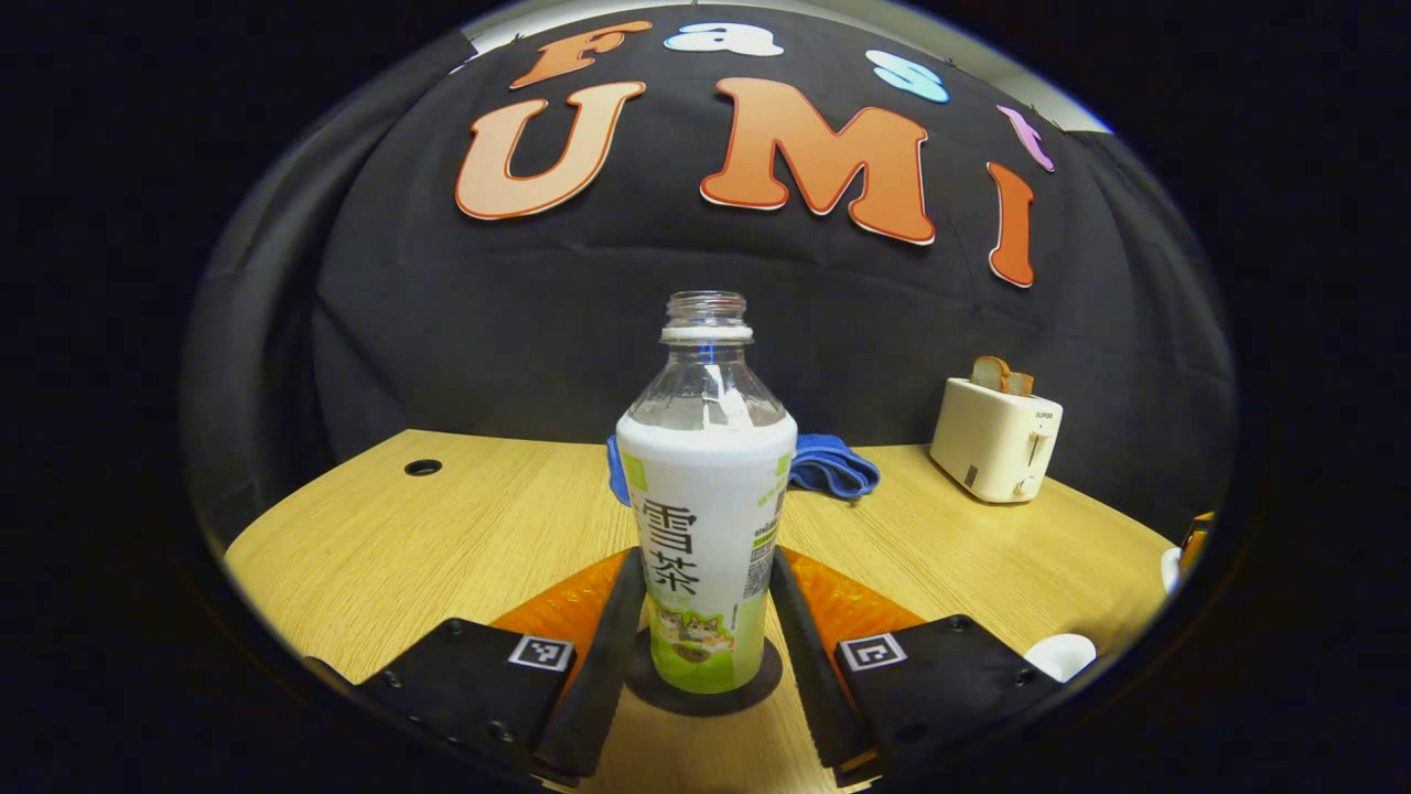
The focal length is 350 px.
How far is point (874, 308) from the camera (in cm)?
44.7
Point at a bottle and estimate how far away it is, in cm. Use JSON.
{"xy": [708, 431], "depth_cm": 8.5}
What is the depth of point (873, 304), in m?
0.445
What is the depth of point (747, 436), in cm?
8.6
